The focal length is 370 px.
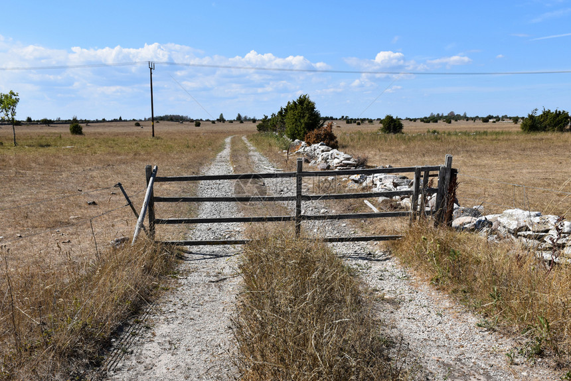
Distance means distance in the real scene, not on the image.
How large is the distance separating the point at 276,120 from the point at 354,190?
1192 inches

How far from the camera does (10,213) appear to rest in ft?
34.5

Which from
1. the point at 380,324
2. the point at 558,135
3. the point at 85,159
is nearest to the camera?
the point at 380,324

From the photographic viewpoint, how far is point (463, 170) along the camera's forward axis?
18953 mm

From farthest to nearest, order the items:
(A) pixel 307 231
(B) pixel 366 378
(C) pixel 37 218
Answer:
(C) pixel 37 218, (A) pixel 307 231, (B) pixel 366 378

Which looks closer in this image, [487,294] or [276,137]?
[487,294]

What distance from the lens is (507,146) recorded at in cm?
3006

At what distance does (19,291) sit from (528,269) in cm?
618

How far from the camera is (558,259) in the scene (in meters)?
5.37

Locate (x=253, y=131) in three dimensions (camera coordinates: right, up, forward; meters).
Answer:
(-6.87, 12.69, 78.88)

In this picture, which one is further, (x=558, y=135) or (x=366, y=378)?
(x=558, y=135)

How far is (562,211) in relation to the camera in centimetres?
1021

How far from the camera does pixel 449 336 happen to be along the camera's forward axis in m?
4.34

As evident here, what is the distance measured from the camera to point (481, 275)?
507 cm

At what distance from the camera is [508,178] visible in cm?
1625

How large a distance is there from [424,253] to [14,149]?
3652 cm

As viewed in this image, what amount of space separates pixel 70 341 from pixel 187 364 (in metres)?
1.21

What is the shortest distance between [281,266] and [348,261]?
2.27 m

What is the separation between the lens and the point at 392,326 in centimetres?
452

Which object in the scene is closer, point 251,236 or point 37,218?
point 251,236

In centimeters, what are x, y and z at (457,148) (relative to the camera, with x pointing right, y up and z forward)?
(1370, 337, 2950)

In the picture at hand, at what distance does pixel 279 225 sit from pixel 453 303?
3.36 m

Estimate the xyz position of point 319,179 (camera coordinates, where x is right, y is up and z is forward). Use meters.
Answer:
(1.43, 0.46, 15.48)
